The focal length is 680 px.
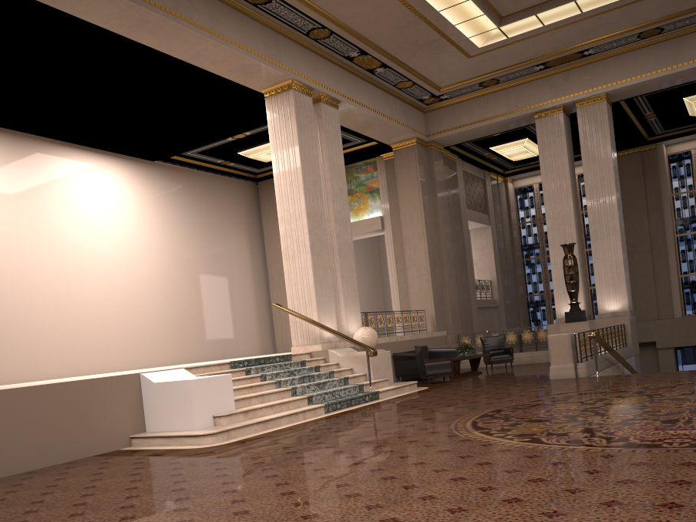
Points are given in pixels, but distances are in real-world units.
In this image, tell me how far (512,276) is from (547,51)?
9.63m

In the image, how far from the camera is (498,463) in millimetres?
5198

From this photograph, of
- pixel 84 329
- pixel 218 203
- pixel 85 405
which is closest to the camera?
pixel 85 405

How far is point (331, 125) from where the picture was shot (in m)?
15.1

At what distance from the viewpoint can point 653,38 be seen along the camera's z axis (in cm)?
1652

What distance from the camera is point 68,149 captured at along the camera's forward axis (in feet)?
52.3

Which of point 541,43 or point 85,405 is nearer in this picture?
point 85,405

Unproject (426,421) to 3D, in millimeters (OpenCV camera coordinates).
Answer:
(967, 1960, 8182)

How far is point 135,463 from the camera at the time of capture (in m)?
7.24

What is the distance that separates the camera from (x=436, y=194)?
19308 mm

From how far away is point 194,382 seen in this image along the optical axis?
8.69 m

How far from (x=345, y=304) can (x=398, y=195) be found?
5.58m

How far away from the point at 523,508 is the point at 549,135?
15.3 metres

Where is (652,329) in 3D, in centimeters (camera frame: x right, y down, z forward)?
(985, 223, 2212)

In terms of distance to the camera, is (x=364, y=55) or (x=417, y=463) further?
(x=364, y=55)

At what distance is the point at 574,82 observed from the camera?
17.4 meters

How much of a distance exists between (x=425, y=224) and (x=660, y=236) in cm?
892

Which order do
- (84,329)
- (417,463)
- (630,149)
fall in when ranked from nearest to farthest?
1. (417,463)
2. (84,329)
3. (630,149)

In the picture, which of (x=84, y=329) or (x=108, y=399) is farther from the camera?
(x=84, y=329)

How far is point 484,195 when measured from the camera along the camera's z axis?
23.5m

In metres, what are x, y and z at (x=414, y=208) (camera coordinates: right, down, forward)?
(1.80, -1.40, 18.85)

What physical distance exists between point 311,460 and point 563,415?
3.07 metres

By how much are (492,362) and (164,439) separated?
1009 cm
